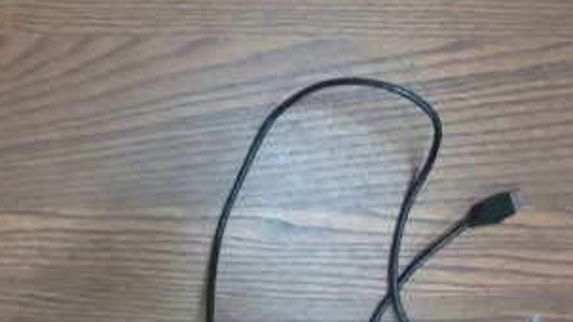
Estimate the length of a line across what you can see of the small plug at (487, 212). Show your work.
True span: about 4.5 cm
Edges: (467, 223), (523, 195)
Span in pixels = sqrt((523 - 467)^2 + (223 - 195)^2) = 63 px
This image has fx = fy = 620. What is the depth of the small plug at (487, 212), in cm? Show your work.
Distance from the camera = focal length * true span / span in pixels = 620 * 4.5 / 63 = 44.3 cm
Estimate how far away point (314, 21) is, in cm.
43.7
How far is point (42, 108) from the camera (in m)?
0.416
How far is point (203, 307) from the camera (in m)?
0.399
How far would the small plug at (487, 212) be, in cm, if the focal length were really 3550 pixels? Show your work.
Distance from the camera = focal length * true span / span in pixels = 3550 * 4.5 / 63 = 253.6 cm
